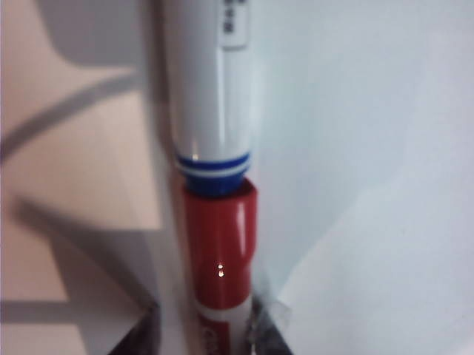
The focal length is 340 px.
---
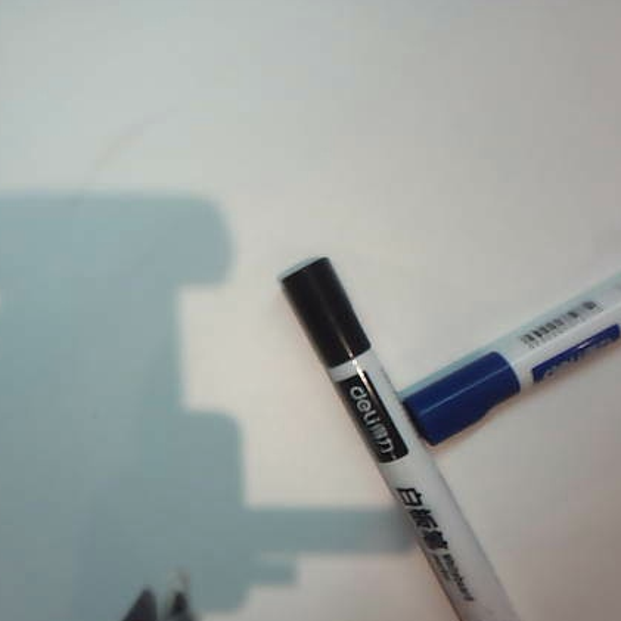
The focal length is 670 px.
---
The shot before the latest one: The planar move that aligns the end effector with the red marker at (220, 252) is 0.004m to the right and 0.028m up.
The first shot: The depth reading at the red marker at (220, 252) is 0.075m.
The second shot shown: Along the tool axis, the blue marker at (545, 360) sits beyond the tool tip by 0.105m.
